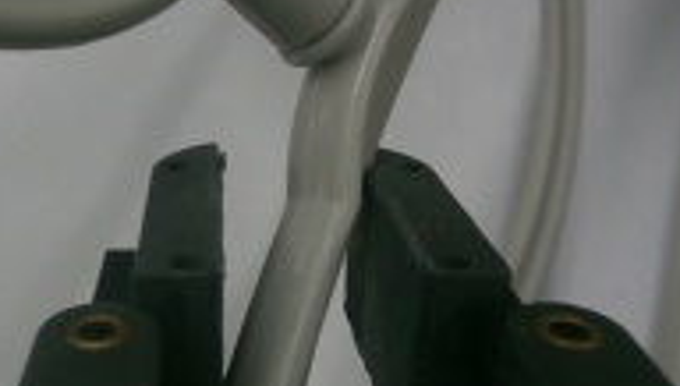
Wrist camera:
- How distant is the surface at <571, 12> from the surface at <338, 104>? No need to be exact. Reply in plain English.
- It comes to 182 mm.
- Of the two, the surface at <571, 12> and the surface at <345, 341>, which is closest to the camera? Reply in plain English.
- The surface at <345, 341> is closest.
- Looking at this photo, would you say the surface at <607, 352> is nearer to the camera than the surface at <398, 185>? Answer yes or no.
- Yes
